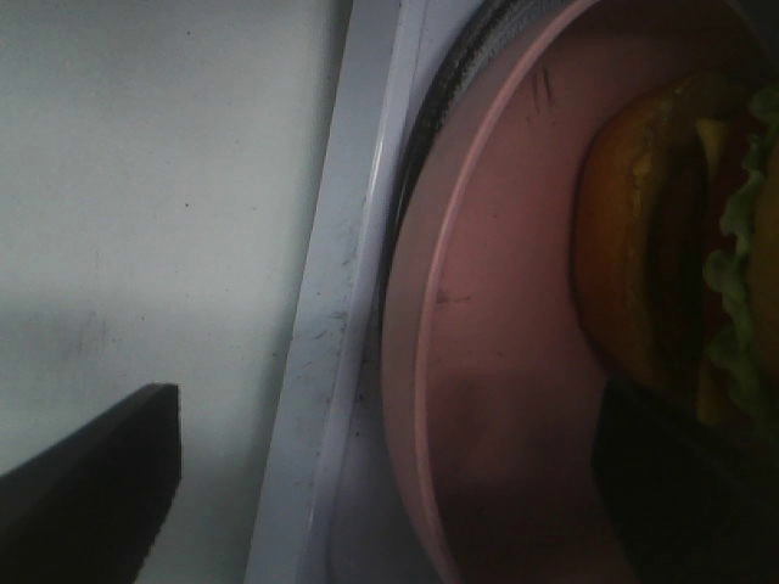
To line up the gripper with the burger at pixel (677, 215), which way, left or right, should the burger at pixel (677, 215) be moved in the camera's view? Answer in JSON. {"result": "left"}
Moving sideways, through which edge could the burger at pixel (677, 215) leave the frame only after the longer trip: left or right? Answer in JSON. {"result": "left"}
